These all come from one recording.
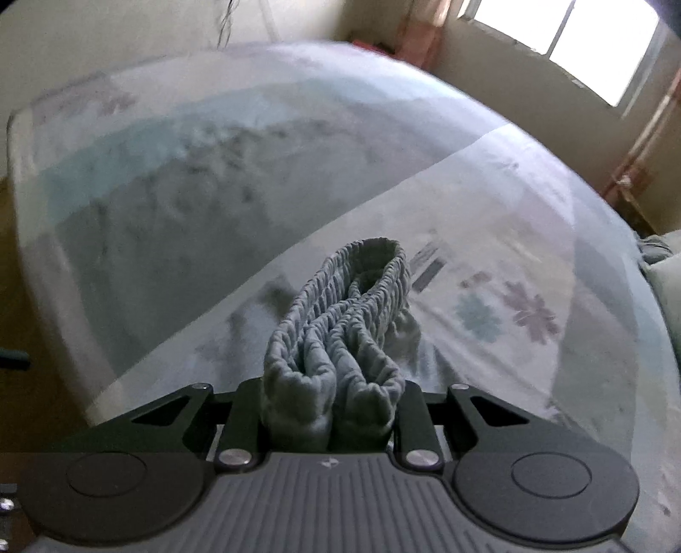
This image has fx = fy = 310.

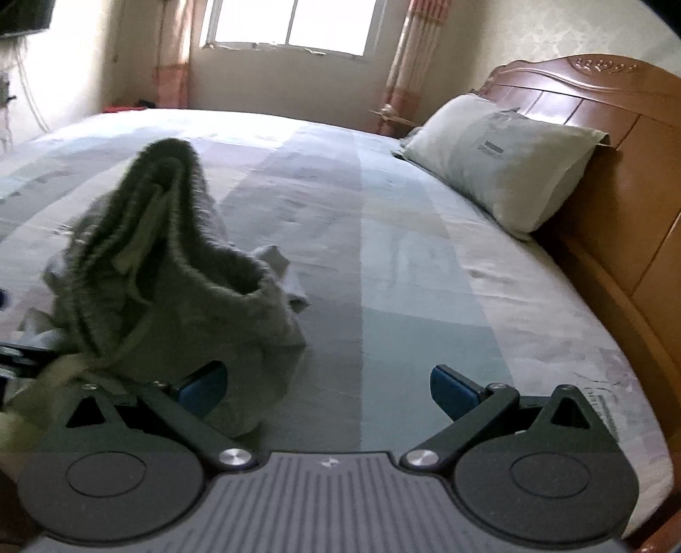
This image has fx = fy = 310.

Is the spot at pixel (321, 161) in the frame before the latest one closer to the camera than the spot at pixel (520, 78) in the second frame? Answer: yes
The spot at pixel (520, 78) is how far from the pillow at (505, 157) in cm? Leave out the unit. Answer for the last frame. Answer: 78.7
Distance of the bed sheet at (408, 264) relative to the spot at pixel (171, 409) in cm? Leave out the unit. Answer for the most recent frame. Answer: 42.2
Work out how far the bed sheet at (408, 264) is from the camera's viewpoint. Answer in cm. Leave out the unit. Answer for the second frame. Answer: 45.7
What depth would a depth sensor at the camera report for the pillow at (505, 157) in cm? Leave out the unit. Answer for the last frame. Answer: 63.9
